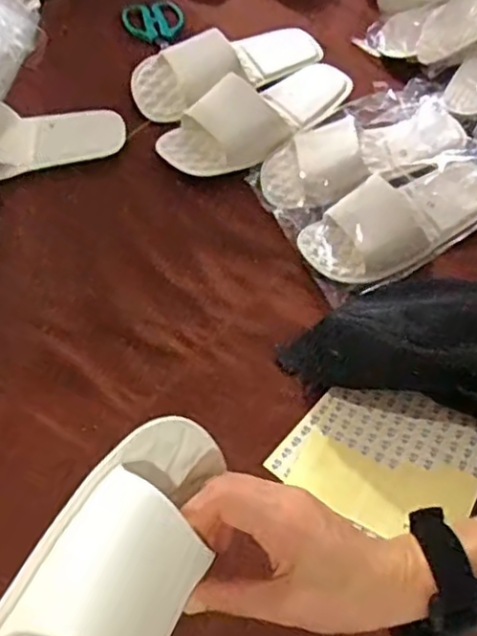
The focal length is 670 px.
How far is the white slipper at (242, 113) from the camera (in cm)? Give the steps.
Edge pixels: (178, 171), (328, 64)
Real size across the line of sight ≈ 23.2 cm
Apparent size = √((328 - 178)² + (171 - 64)²) = 184 px
Depth = focal length · real size / apparent size = 670 · 23.2 / 184 = 84.5 cm
